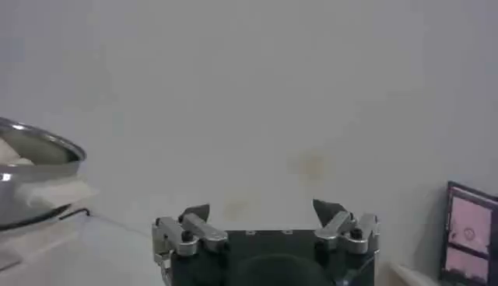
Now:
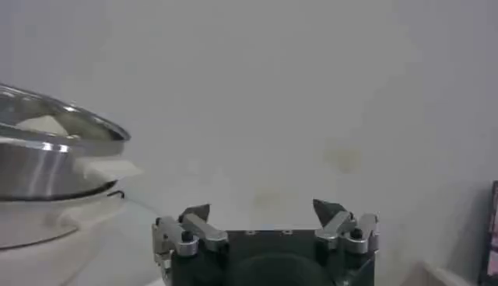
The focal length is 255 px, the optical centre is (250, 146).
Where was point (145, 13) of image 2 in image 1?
[106, 24]
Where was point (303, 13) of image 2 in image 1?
[266, 25]
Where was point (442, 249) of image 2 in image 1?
[406, 249]
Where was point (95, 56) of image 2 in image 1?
[54, 68]
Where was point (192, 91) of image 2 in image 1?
[158, 103]
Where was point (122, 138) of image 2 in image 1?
[77, 158]
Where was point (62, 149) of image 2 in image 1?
[4, 178]
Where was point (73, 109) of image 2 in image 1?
[23, 127]
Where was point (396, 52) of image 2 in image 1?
[356, 62]
